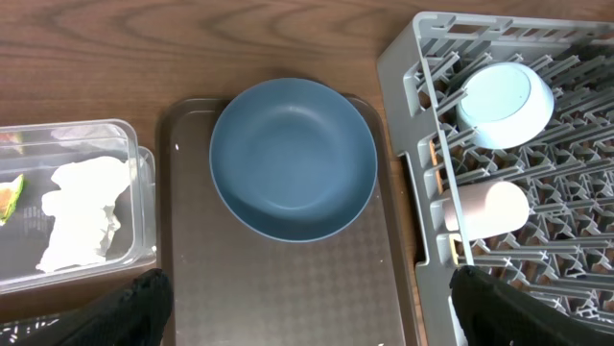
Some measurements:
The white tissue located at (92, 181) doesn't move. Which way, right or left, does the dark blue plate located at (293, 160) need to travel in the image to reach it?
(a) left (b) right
a
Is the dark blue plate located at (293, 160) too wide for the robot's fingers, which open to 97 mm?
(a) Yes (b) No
a
